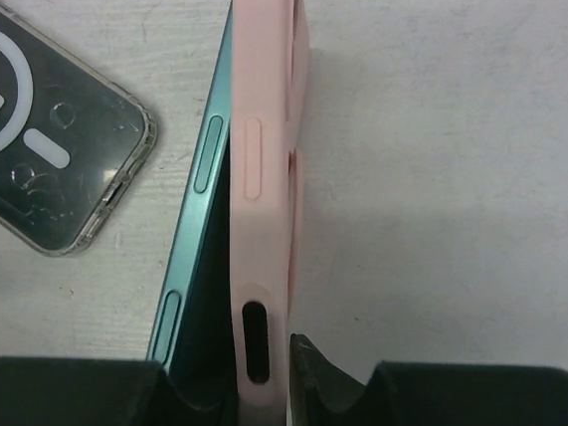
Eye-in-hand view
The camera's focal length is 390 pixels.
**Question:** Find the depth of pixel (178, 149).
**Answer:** Pixel (178, 149) sits about 14.6 cm away.

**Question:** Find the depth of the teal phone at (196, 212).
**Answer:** The teal phone at (196, 212) sits about 8.7 cm away.

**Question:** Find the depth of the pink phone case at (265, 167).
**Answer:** The pink phone case at (265, 167) sits about 7.1 cm away.

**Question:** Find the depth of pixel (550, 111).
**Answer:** Pixel (550, 111) sits about 14.1 cm away.

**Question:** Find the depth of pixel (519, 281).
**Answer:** Pixel (519, 281) sits about 14.1 cm away.

